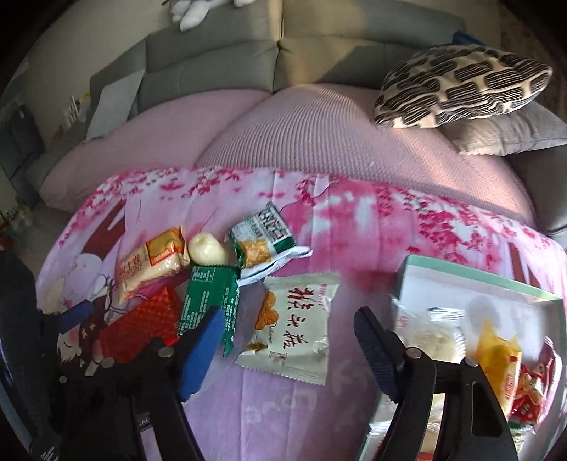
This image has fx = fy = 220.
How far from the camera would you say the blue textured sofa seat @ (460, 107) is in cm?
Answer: not found
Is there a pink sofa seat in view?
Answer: yes
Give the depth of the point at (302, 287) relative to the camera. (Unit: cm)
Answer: about 17.0 centimeters
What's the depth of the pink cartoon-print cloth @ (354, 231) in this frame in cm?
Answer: about 21.6 centimeters
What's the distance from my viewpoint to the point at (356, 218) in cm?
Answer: about 22.5 centimeters
